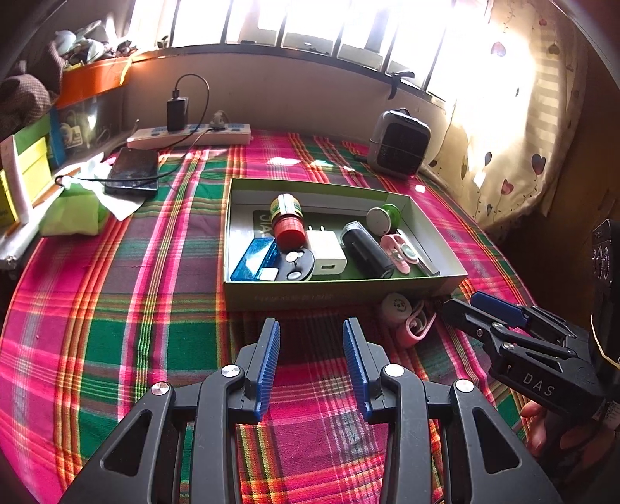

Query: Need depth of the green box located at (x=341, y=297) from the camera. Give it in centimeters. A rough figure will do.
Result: ~19 cm
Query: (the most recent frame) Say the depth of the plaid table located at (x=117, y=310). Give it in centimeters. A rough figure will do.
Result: ~14 cm
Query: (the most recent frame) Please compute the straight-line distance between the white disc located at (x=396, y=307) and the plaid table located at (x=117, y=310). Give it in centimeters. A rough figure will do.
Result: ~23 cm
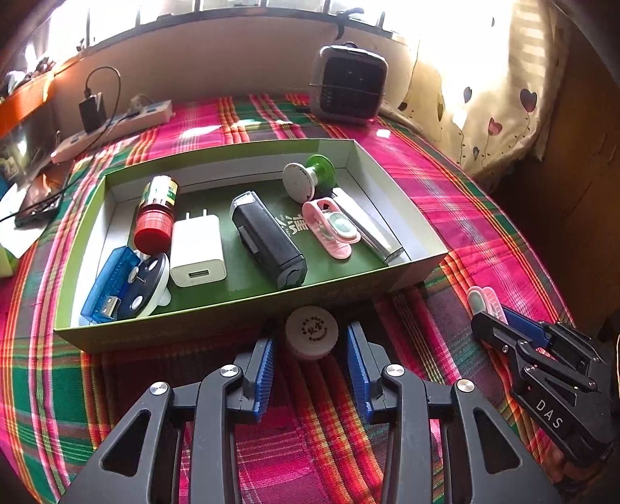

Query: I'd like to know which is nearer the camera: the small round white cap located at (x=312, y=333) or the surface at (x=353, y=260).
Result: the small round white cap located at (x=312, y=333)
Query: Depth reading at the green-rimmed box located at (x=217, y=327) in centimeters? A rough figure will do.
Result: ~11 cm
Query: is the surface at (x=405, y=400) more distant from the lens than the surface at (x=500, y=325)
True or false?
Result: false
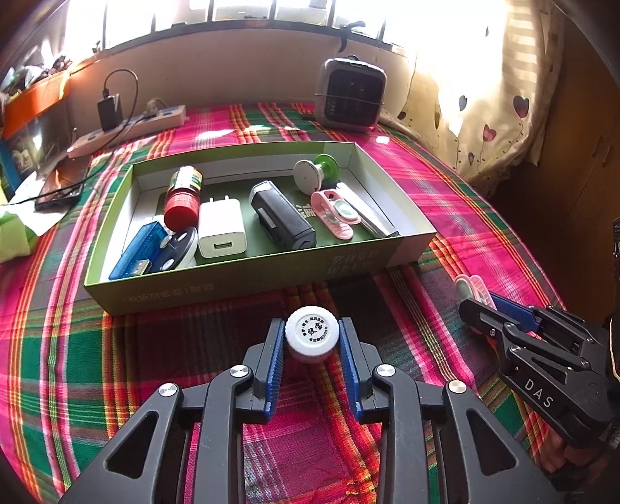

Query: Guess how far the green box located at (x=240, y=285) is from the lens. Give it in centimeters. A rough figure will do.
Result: ~13 cm
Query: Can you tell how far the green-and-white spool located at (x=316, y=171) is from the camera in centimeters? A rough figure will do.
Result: ~20 cm
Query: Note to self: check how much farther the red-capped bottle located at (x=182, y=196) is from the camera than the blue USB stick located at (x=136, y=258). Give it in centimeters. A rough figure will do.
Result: ~3 cm
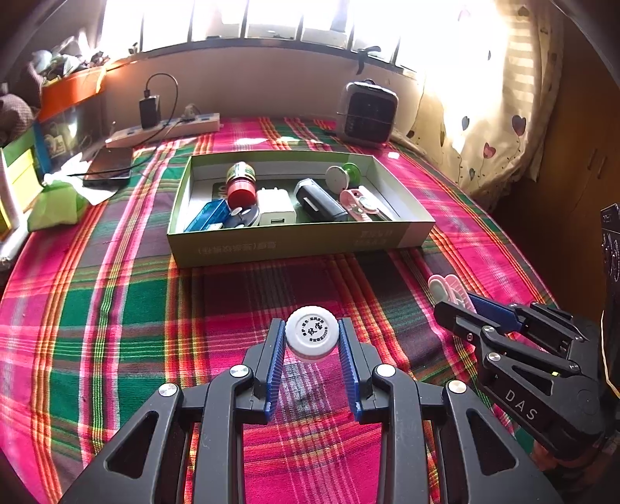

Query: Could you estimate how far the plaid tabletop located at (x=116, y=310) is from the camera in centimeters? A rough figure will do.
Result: ~13 cm
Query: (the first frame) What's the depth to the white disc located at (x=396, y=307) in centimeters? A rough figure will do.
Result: ~19 cm
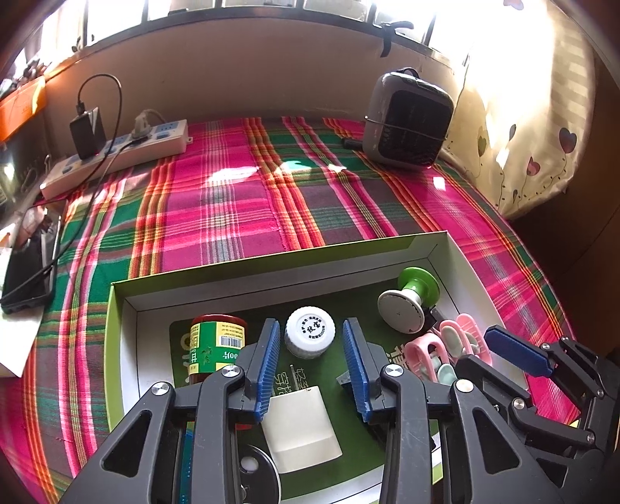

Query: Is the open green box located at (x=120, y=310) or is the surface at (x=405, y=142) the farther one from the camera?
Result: the surface at (x=405, y=142)
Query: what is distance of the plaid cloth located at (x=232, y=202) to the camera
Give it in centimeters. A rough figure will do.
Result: ~21 cm
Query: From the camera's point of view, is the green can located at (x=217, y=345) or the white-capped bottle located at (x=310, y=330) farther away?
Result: the white-capped bottle
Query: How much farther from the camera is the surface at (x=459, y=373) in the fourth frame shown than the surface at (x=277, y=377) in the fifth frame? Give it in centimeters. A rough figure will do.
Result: 2 cm
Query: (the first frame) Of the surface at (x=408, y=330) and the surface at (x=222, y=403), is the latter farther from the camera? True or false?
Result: false
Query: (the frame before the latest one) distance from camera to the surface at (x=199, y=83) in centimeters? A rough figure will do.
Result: ~42 cm
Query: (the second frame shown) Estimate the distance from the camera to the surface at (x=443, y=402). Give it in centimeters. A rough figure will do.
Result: ~6 cm
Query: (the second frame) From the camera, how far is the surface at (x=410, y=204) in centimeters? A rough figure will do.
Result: ~16 cm
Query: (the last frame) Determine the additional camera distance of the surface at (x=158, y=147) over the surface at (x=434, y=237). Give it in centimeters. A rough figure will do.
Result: ~6 cm
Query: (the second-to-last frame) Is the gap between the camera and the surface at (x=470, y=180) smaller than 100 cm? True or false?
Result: true
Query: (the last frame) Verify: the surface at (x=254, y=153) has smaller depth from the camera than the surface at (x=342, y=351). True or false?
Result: false
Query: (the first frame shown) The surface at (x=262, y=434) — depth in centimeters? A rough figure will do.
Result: ~12 cm
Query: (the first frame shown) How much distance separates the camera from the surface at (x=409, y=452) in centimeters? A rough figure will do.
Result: ~4 cm
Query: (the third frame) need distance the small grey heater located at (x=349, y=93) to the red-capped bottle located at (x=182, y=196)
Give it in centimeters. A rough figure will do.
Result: ~33 cm
